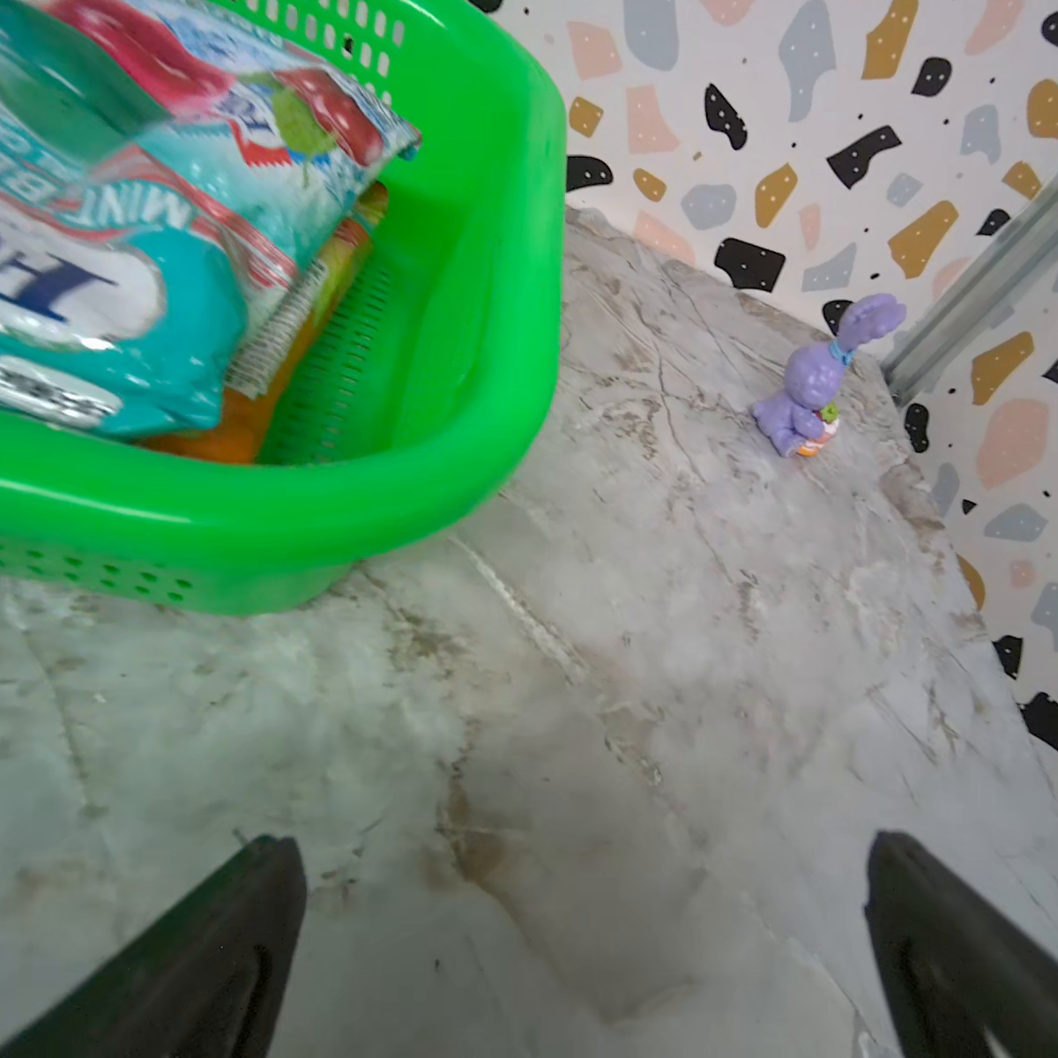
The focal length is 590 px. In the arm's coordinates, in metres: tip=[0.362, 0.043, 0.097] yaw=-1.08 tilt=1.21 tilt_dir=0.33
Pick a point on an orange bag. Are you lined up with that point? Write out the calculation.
Orange bag: pixel (264, 361)
Going straight down, the gripper lands at: (466, 946)
Gap right in the image ≈ -0.089 m
Gap up in the image ≈ 0.120 m
Image right, in the arm's axes = (cos(yaw), sin(yaw)) = (cos(-1.08), sin(-1.08)) = (0.471, -0.882)
Image up, in the arm's axes = (-sin(yaw), cos(yaw)) = (0.882, 0.471)
Move = gap right * image right + gap up * image up = -0.089 * (0.471, -0.882) + 0.120 * (0.882, 0.471) = (0.064, 0.135) m
New position = tip + move = (0.362, 0.043) + (0.064, 0.135) = (0.426, 0.178) m
Distance to move = sqrt(0.064^2 + 0.135^2) = 0.149 m
Lined up (within 0.02 m)? 0.149 >= 0.02, so no
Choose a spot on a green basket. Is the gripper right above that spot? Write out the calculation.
Green basket: pixel (300, 512)
Going straight down, the gripper lands at: (466, 946)
Gap right in the image ≈ -0.057 m
Gap up in the image ≈ 0.040 m
Image right, in the arm's axes = (cos(yaw), sin(yaw)) = (cos(-1.08), sin(-1.08)) = (0.471, -0.882)
Image up, in the arm's axes = (-sin(yaw), cos(yaw)) = (0.882, 0.471)
Move = gap right * image right + gap up * image up = -0.057 * (0.471, -0.882) + 0.040 * (0.882, 0.471) = (0.008, 0.069) m
New position = tip + move = (0.362, 0.043) + (0.008, 0.069) = (0.370, 0.112) m
Distance to move = sqrt(0.008^2 + 0.069^2) = 0.069 m
Lined up (within 0.02 m)? 0.069 >= 0.02, so no
